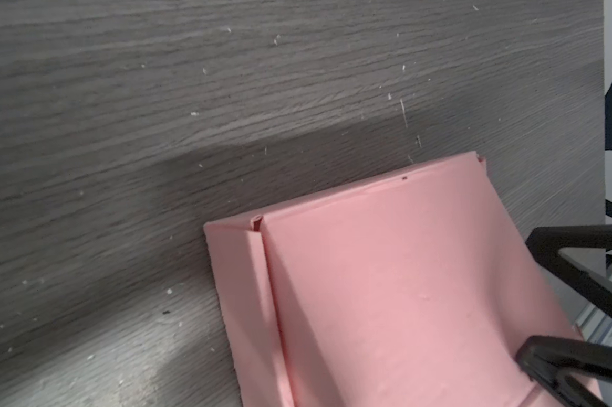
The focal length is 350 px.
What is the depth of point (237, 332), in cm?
14.7
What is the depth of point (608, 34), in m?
0.442
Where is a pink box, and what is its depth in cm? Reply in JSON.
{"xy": [385, 295], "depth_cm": 12.4}
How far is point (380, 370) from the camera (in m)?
0.114
